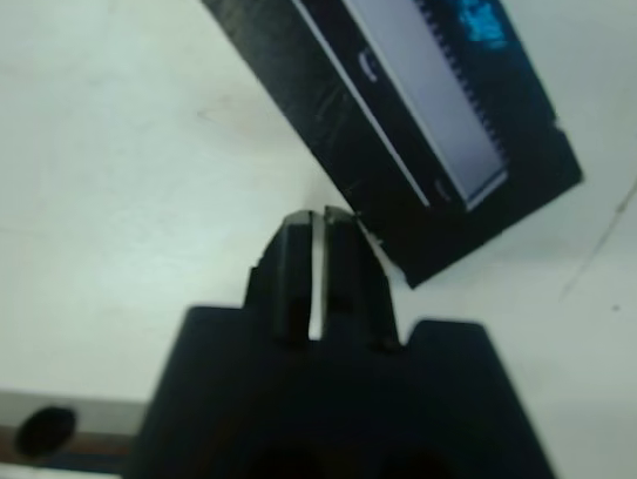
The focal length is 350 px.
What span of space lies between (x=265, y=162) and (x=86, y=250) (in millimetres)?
72

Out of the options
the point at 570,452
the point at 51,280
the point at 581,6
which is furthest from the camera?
the point at 570,452

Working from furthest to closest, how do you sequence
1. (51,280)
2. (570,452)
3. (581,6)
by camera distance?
(570,452), (51,280), (581,6)

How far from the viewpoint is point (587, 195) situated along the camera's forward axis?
11.8 cm

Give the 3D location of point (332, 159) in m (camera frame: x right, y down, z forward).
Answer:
(0.004, -0.024, 0.103)

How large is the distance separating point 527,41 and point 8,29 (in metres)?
0.156

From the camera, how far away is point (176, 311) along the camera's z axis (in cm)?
13.2

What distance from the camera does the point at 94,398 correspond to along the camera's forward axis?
142mm

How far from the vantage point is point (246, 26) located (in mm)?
91

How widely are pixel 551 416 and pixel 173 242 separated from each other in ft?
0.575

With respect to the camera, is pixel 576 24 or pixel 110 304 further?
pixel 110 304

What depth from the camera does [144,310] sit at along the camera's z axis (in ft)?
0.432

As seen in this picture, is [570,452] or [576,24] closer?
[576,24]

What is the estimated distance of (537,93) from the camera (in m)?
0.098

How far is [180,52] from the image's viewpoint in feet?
0.348

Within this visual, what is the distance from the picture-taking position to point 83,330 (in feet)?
0.435

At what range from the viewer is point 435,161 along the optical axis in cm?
10.3

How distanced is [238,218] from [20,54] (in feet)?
0.272

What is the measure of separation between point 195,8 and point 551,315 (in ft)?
0.532

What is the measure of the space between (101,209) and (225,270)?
4.7 cm

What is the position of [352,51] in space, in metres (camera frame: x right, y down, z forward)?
(0.009, -0.050, 0.093)

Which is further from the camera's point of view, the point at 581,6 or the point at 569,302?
the point at 569,302

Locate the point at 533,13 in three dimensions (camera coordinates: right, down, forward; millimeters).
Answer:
(61, -65, 100)
